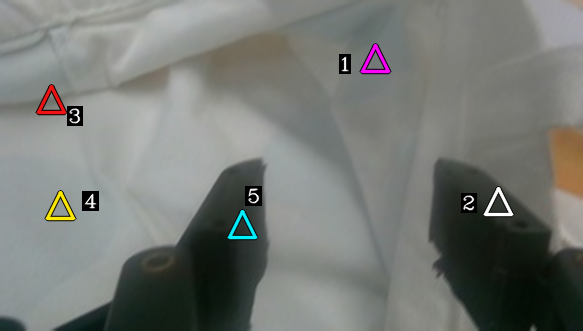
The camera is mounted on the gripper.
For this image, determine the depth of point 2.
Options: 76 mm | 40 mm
76 mm
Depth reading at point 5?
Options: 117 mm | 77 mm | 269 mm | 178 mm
77 mm
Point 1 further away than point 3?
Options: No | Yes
No
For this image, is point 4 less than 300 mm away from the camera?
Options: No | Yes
Yes
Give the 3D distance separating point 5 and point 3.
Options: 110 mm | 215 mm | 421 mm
215 mm
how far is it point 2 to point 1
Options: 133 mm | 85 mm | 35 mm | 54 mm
133 mm
